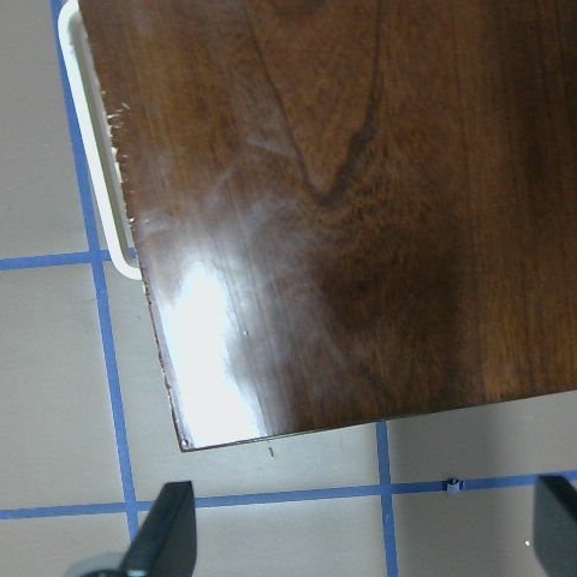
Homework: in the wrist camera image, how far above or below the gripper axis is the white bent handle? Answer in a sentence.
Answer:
In end-effector coordinates, the vertical delta from the gripper's pointing axis to the white bent handle is 179 millimeters up.
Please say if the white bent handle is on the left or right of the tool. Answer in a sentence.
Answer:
The white bent handle lies to the gripper's left.
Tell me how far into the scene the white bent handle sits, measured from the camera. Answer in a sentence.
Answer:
The depth of the white bent handle is 322 millimeters.
